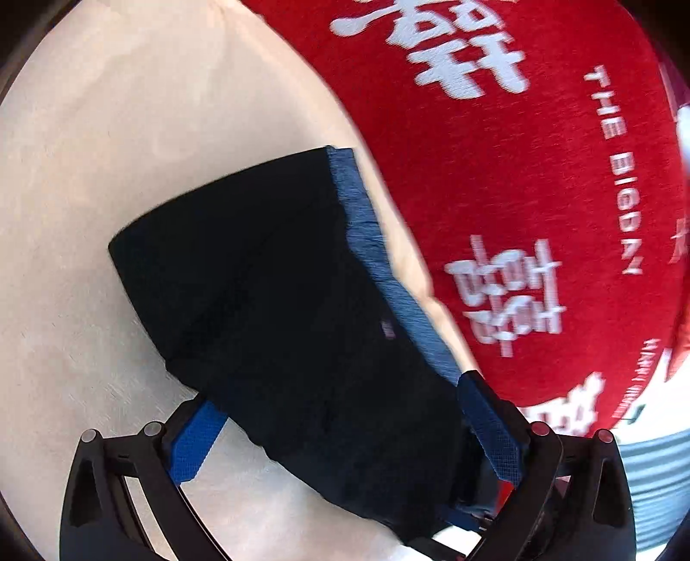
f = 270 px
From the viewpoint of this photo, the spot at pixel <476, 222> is twenty-four centimetres away.
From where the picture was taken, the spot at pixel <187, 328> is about ten centimetres away.
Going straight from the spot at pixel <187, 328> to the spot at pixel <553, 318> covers thirty-nine centimetres.
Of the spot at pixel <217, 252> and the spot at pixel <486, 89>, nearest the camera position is the spot at pixel <217, 252>.
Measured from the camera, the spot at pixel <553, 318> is twenty-seven centimetres away.
